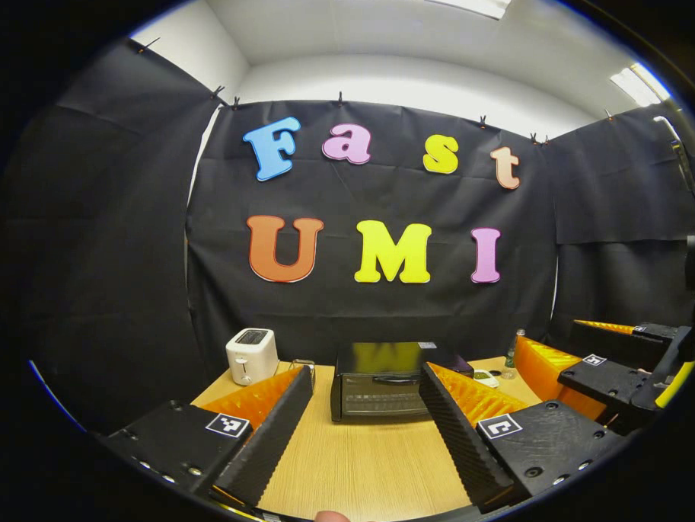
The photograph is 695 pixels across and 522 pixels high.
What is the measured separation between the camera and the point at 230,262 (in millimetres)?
888

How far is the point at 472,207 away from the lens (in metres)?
0.953

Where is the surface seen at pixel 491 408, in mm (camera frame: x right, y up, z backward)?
(58, -71, -70)

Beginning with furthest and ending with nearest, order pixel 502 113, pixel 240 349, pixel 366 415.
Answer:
pixel 502 113 → pixel 240 349 → pixel 366 415

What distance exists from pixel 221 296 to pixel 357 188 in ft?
2.448

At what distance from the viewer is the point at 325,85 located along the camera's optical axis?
0.974 meters

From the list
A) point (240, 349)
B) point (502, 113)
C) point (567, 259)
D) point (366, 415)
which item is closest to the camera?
point (366, 415)

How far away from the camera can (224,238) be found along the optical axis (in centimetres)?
88.7

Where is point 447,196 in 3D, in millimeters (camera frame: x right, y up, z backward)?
(432, 323, -970)

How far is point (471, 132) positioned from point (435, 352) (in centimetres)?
119.0

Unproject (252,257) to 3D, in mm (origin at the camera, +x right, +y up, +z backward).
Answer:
(-379, 18, -914)

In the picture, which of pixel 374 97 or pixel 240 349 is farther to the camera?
pixel 374 97

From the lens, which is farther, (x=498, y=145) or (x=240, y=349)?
(x=498, y=145)

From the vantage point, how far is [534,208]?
90.8 cm

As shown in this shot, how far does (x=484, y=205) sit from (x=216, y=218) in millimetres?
1167

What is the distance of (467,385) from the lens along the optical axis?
0.097m

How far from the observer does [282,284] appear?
920 mm

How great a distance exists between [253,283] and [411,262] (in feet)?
2.086

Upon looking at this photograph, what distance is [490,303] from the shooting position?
3.013ft

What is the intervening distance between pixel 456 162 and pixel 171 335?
1.492m

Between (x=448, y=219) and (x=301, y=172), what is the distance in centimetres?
66.8

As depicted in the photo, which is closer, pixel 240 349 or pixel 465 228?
pixel 240 349

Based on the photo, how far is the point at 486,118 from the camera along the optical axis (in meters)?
0.973
